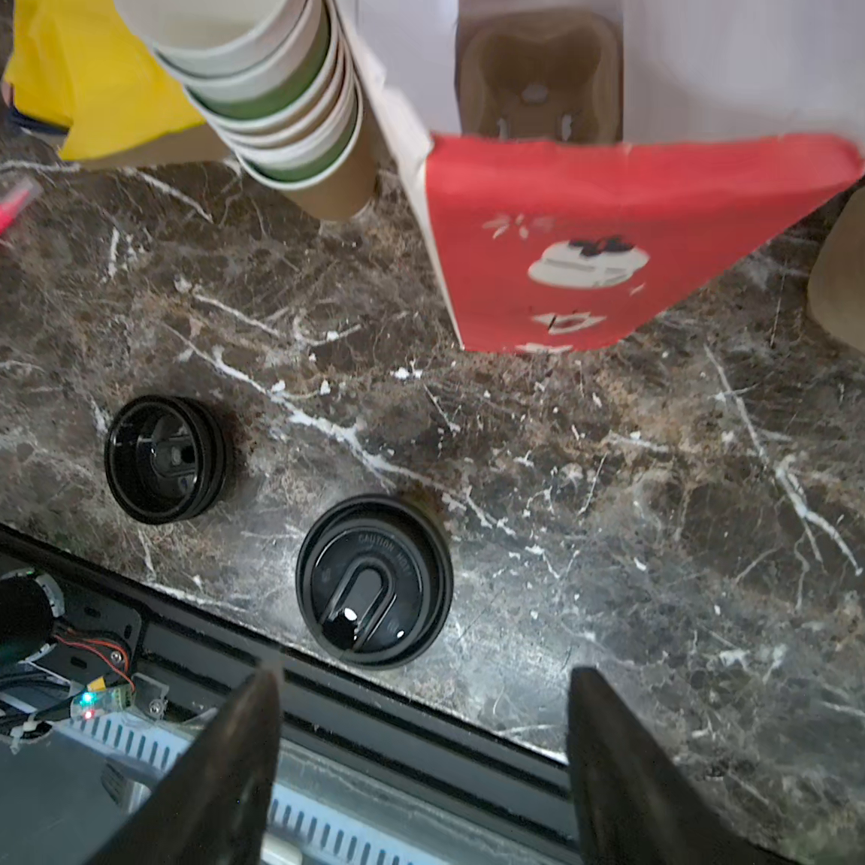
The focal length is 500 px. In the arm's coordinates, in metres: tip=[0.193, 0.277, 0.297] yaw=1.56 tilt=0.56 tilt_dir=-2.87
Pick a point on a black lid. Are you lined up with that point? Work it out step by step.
Black lid: pixel (375, 569)
Going straight down, the gripper lands at: (489, 513)
Offset right in the picture ≈ -0.056 m
Offset up in the picture ≈ -0.016 m
Picture right, in the arm's axes = (cos(yaw), sin(yaw)) = (cos(1.56), sin(1.56)) = (0.011, 1.000)
Picture up, in the arm's axes = (-sin(yaw), cos(yaw)) = (-1.000, 0.011)
Move = offset right * picture right + offset up * picture up = -0.056 * (0.011, 1.000) + (-0.016) * (-1.000, 0.011) = (0.015, -0.056) m
Target = tip + move = (0.193, 0.277) + (0.015, -0.056) = (0.208, 0.221) m
Length of the move = sqrt(0.015^2 + (-0.056)^2) = 0.058 m
Lined up (within 0.02 m)? 0.058 >= 0.02, so no
